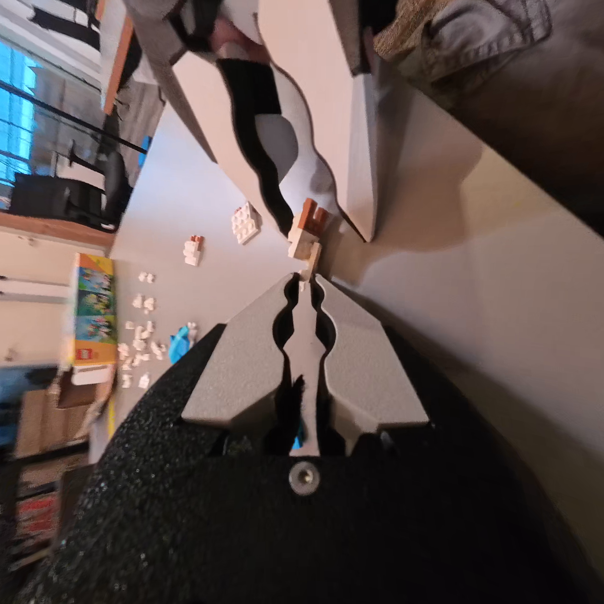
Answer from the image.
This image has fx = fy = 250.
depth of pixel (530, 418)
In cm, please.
About 8.4 cm

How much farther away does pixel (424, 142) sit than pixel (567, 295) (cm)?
About 3.6 cm

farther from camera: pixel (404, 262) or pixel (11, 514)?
Pixel (11, 514)

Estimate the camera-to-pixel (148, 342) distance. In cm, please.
About 35.2 cm

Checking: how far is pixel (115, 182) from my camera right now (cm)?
About 196.6 cm

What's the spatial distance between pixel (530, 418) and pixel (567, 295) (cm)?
About 4.2 cm

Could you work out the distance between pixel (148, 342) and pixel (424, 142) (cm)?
About 38.2 cm

